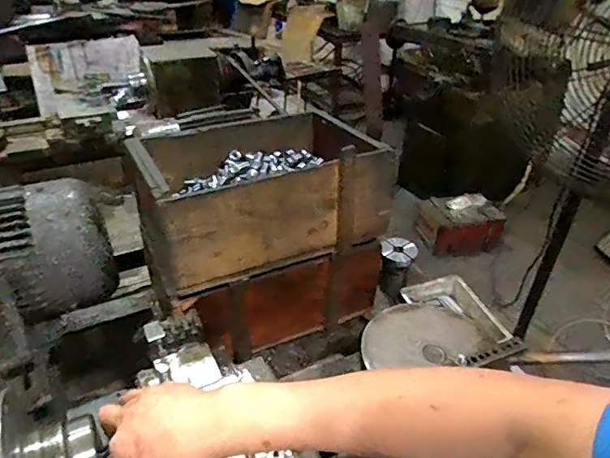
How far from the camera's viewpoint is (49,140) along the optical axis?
3.940 ft

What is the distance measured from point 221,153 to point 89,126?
48.5 centimetres

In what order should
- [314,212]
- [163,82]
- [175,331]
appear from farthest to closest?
[163,82], [314,212], [175,331]

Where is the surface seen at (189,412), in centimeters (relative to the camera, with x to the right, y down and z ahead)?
(-8.8, 13.9, 35.9)

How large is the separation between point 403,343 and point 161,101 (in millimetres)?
968

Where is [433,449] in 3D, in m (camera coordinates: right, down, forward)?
(0.087, 0.149, 0.320)

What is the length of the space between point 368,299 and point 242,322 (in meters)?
0.221

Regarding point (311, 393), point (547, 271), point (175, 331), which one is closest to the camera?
point (311, 393)

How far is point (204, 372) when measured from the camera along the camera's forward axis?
1.899 ft

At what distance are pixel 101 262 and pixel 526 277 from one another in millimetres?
1695

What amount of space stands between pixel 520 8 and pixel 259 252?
208.2cm

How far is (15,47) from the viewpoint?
2.385 metres

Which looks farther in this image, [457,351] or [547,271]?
[547,271]

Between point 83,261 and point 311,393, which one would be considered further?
point 83,261

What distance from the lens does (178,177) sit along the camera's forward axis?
2.622ft

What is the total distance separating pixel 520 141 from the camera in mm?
2293

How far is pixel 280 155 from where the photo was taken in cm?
85.9

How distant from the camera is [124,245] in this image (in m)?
1.098

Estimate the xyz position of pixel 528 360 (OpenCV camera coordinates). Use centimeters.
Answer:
(30.7, 18.1, 64.9)

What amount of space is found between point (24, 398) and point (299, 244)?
418 mm

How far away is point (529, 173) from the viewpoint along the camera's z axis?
8.648 ft

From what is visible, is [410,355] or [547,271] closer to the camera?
[410,355]

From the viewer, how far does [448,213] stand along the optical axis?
229.4cm
